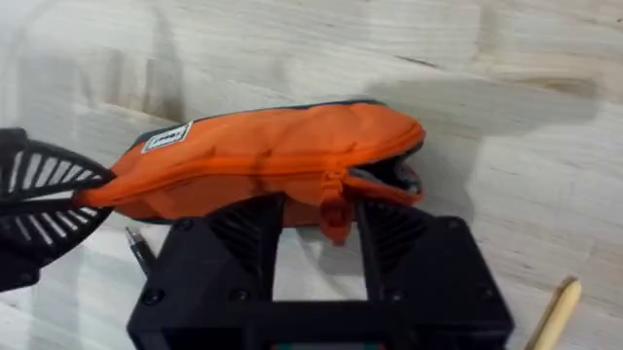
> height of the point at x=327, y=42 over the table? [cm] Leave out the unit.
0.0
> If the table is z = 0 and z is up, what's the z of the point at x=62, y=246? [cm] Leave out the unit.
10.4
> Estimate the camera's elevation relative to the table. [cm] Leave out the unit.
27.4
